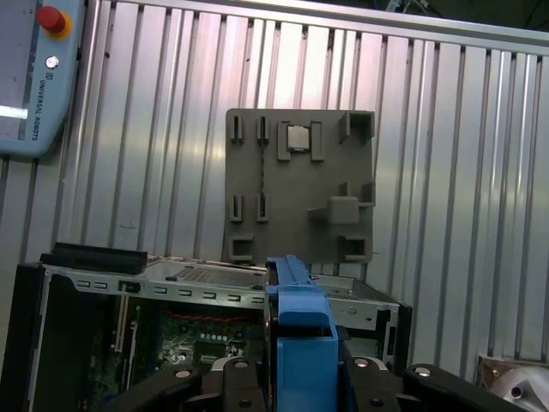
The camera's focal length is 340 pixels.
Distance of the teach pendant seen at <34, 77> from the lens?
43.9 centimetres
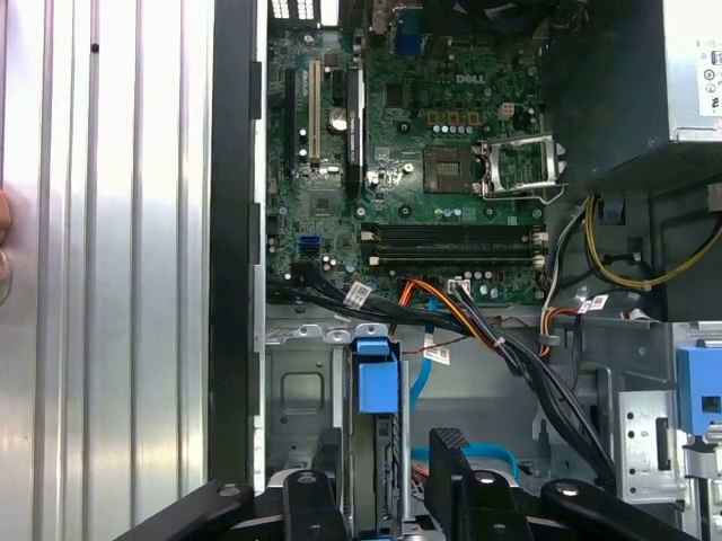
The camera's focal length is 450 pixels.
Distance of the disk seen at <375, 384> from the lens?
23.9 centimetres
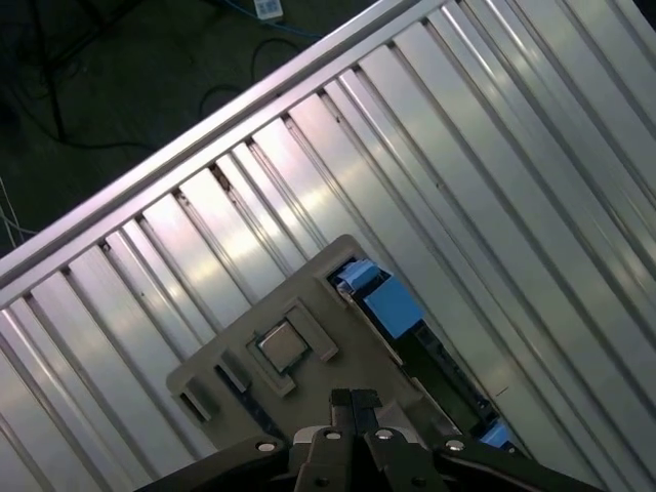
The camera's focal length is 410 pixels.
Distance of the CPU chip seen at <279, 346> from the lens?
34.4 centimetres
